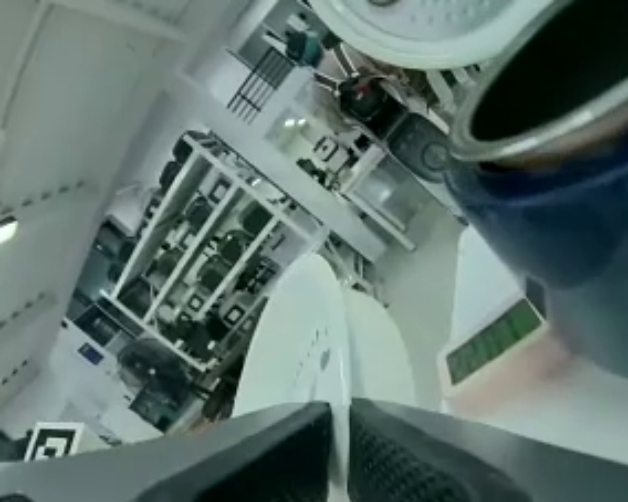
1. quick q: the point at (239, 140) farther from cam than the point at (195, 147)?
Yes.
2. please estimate depth for the point at (606, 193)
Roughly is fine.
0.1 m.
3. Depth of the point at (432, 403) from the viewer? Roughly is fine.
1.3 m.
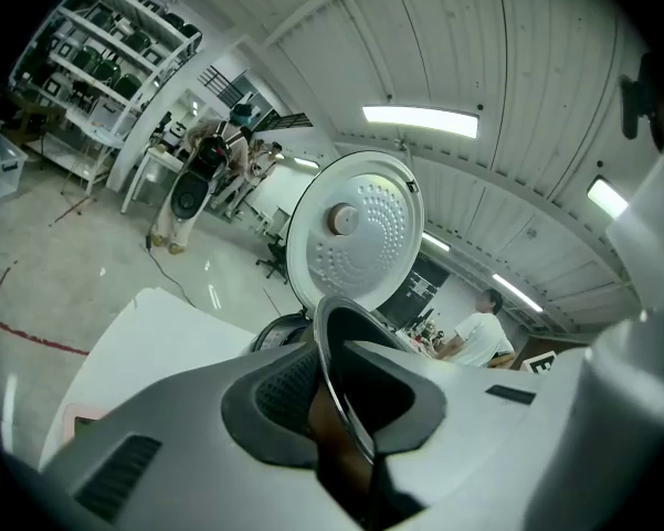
4. quick q: the point at (464, 290) farther from cam than the point at (219, 232)?
Yes.
5. please estimate depth for the point at (422, 261)
Roughly is fine.
4.5 m.
6. Depth of the point at (290, 265) from the viewer? Roughly is fine.
0.2 m.
